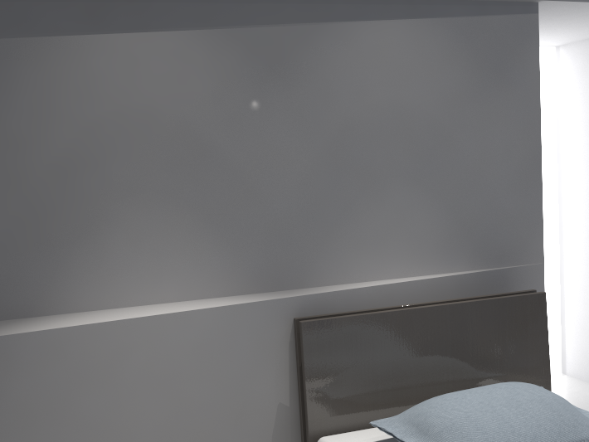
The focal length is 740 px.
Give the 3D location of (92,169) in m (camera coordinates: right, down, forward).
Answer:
(-0.69, -0.18, 2.53)

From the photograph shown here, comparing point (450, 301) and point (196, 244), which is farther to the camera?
point (450, 301)

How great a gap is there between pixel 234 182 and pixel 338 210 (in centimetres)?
43

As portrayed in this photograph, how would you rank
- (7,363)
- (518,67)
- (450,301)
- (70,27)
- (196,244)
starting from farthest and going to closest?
1. (518,67)
2. (450,301)
3. (196,244)
4. (70,27)
5. (7,363)

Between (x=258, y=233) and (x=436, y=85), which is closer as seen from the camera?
(x=258, y=233)

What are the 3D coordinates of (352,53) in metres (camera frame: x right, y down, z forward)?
(0.22, -0.64, 2.82)

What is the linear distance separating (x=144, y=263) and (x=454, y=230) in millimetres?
1255

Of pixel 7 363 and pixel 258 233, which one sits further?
pixel 258 233

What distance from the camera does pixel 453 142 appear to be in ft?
9.79

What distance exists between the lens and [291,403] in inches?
105

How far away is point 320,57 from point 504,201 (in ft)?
3.26

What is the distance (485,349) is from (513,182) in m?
0.73

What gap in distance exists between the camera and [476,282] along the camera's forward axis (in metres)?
3.01

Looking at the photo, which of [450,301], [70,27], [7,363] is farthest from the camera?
[450,301]

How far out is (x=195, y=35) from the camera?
8.58ft

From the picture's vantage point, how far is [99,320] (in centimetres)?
238

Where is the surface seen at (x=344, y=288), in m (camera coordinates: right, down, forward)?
(0.19, 0.25, 2.77)

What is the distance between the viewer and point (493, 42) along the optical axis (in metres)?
3.02

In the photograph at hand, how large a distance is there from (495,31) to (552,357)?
2705mm

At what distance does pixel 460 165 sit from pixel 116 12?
1459mm

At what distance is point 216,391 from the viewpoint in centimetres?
254

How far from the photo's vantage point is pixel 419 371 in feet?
8.95

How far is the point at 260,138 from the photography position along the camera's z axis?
8.90ft
